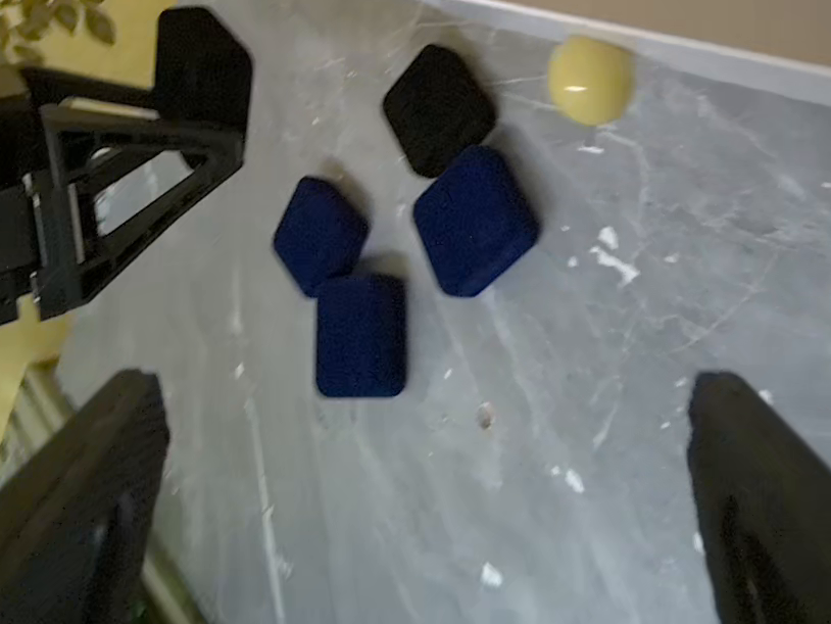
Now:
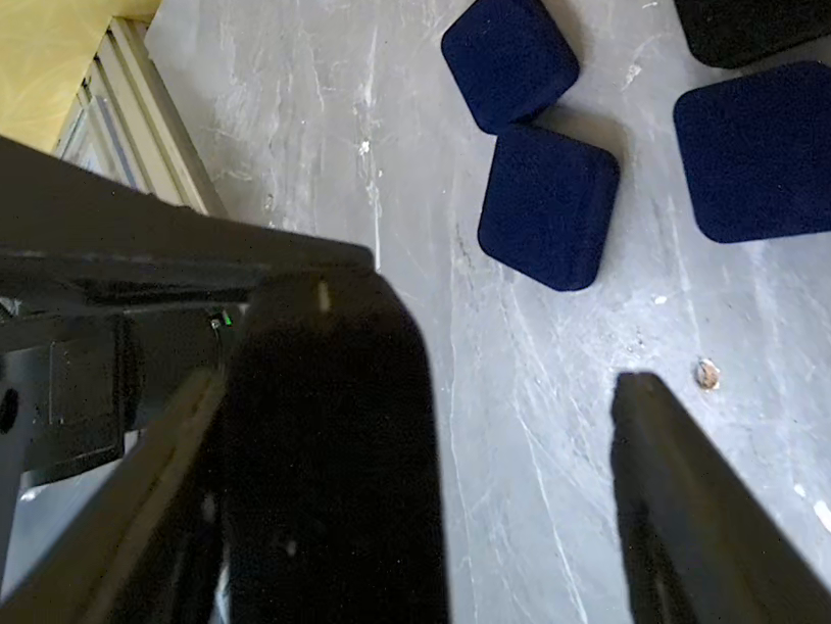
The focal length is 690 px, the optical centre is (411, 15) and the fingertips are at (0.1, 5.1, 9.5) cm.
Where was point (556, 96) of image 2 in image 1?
[356, 251]
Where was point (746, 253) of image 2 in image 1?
[485, 304]
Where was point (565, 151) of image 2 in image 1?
[356, 282]
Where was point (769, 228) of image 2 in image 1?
[475, 268]
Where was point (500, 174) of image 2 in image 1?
[324, 326]
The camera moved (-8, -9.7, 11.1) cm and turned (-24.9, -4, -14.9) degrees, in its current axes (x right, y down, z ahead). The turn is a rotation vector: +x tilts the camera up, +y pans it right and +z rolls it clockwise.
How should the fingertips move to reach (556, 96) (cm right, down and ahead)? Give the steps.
Same point in image 1: (356, 251)
Lens distortion: small
Without the rotation = (356, 251) rotated by (24.9, 4, 14.9) degrees = (388, -70)
Disparity in x = 388 - 556 = -168 px
Pixels from centre = 388 - 411 = -23 px
Depth = (focal length * move right - pixels from centre * move ahead) / disparity = (690 * (-8) - (-23) * 11.1) / (-168) = (-5520 - (-255.3)) / (-168) = -5264.7 / (-168) = 31.3 cm
Right of the camera ~ 6.6 cm
Down from the camera ~ 3.4 cm
From the fingertips = (right, down, depth) - fingertips = (6.6, 3.4, 31.3) - (0.1, 5.1, 9.5) = (6.5, -1.7, 21.8) cm
Between the fingers? no
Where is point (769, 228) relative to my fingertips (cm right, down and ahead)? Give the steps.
Same point in image 1: (475, 268)
Lens distortion: small
Without the rotation = (475, 268) rotated by (24.9, 4, 14.9) degrees = (493, -25)
Disparity in x = 493 - 769 = -276 px
Pixels from centre = 493 - 411 = 82 px
Depth = (focal length * move right - pixels from centre * move ahead) / disparity = (690 * (-8) - 82 * 11.1) / (-276) = (-5520 - 910.2) / (-276) = -6430.2 / (-276) = 23.3 cm
Right of the camera ~ 12.1 cm
Down from the camera ~ 6.7 cm
From the fingertips = (right, down, depth) - fingertips = (12.1, 6.7, 23.3) - (0.1, 5.1, 9.5) = (12.0, 1.6, 13.8) cm
Between the fingers? no
